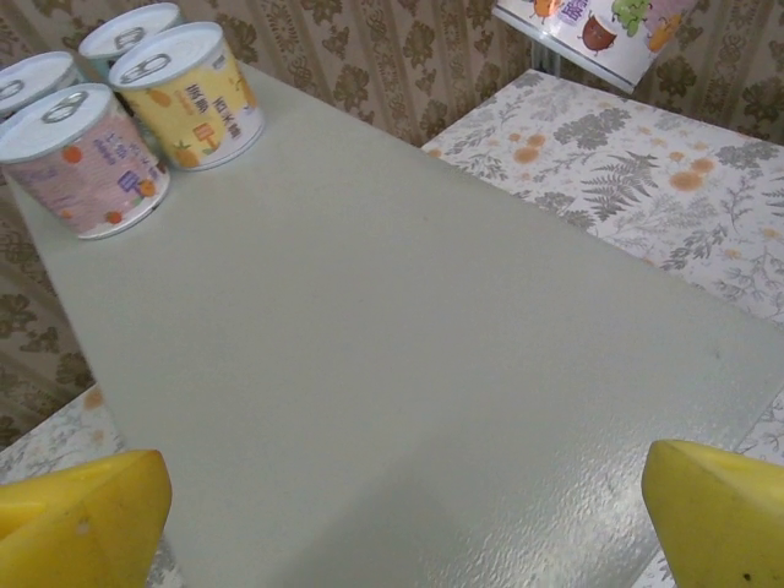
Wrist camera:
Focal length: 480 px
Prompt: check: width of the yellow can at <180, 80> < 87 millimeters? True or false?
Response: True

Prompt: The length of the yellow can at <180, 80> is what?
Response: 98 millimeters

